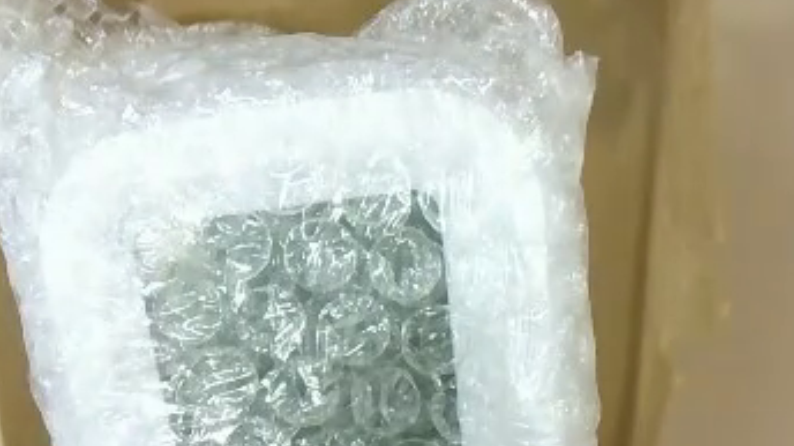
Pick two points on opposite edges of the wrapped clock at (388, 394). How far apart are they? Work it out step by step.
True size: about 7.6 cm
Edges: (36, 399), (597, 392)
Size in pixels = sqrt((597 - 36)^2 + (399 - 392)^2) = 561 px
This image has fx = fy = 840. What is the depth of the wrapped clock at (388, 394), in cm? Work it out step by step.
Depth = focal length * true size / size in pixels = 840 * 7.6 / 561 = 11.4 cm
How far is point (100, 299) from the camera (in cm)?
10.1
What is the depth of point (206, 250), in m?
0.10
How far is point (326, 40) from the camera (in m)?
0.11
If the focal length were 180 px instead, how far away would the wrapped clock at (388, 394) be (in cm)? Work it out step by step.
Depth = focal length * true size / size in pixels = 180 * 7.6 / 561 = 2.4 cm
